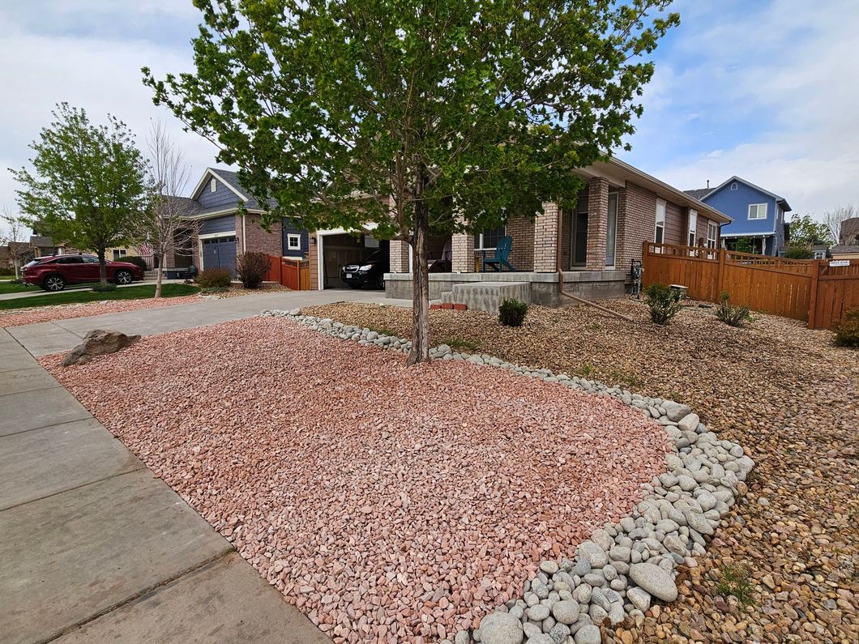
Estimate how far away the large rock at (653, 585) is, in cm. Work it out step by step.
Opposite edges: (631, 564), (677, 597)
True span ≈ 27.9 cm
Span in the image = √((677 - 631)² + (597 - 564)²) = 57 px
Focal length ≈ 420 px
Distance = focal length × true span / span in the image = 420 × 27.9 / 57 = 205.6 cm
